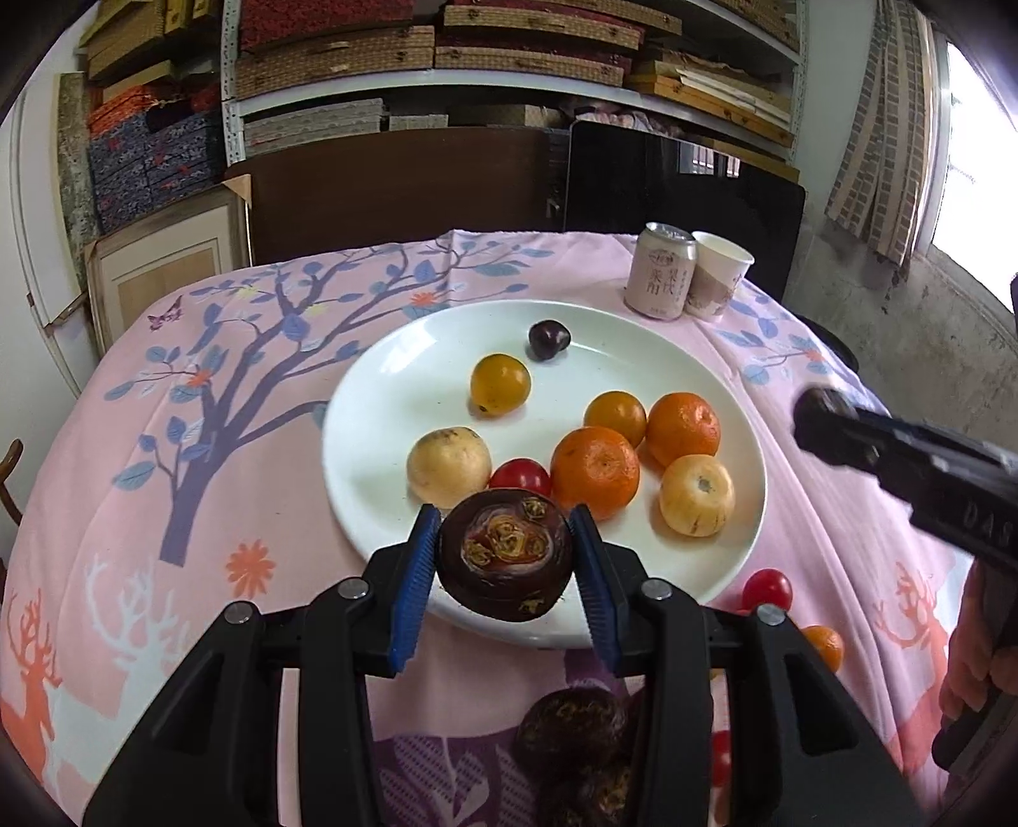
If you stuck a marker halfway between the yellow fruit located at column 698, row 492 and the red tomato located at column 528, row 475, which side of the marker would the red tomato located at column 528, row 475 be on, right or left? left
If someone said the dark brown round fruit located at column 503, row 561 is to the right of the yellow fruit located at column 698, row 492 in this photo, would they be wrong? yes
